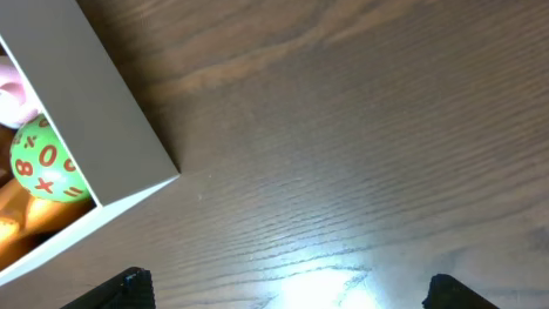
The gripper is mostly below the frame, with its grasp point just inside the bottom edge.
1. Project the fingertip-to-pink toy at <5, 98> vector onto the approach axis: how long is it? [centimeters] Round it.
~21 centimeters
2. How far forward, along the gripper's axis, is the green ball from the tips of the jaws? [centimeters] Round it.
~14 centimeters
3. How far across, left or right, is the pink toy at <5, 98> from the jaws? [centimeters] Round it.
Left: 22 centimeters
4. The yellow toy at <7, 216> closer than 10 centimeters to the fingertips?
Nope
5. How far apart sideways are the gripper tips and the green ball, and in what direction? [centimeters] Round it.
Left: 15 centimeters
